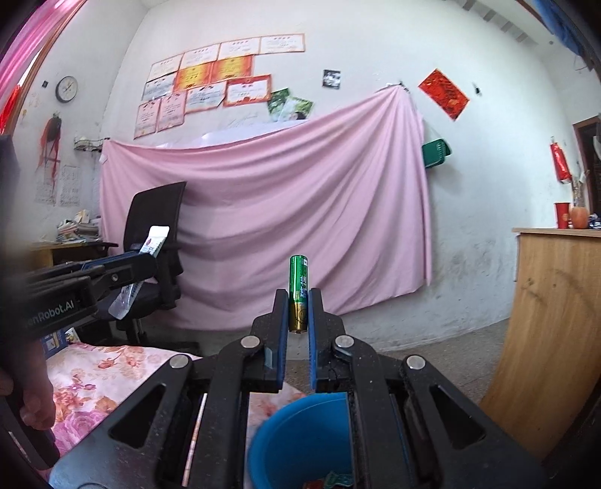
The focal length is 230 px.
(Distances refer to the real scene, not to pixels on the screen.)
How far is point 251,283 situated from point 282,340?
3.315 ft

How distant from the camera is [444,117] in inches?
41.55

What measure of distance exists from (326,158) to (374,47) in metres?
0.935

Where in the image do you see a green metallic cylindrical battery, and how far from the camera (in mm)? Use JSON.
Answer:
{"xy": [298, 291], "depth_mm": 116}

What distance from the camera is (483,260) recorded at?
1077 millimetres

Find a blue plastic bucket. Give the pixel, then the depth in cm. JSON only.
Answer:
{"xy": [296, 432], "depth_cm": 26.3}

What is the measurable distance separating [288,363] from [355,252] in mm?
678

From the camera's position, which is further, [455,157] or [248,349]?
[455,157]

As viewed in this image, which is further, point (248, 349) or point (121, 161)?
point (121, 161)

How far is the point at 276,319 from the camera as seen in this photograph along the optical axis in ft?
0.312

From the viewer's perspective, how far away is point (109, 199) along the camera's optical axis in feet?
3.284

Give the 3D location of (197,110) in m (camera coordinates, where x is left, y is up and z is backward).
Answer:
(0.569, 0.744, -1.095)

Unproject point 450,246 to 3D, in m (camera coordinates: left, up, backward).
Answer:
(-0.860, -0.042, -1.084)

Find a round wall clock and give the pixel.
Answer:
(67, 88)

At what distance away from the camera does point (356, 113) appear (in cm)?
103.6

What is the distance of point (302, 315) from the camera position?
0.108 metres

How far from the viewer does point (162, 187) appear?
1000 mm

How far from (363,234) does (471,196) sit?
78.0 cm

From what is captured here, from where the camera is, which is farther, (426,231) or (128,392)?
(426,231)

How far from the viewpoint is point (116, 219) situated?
101.0 centimetres
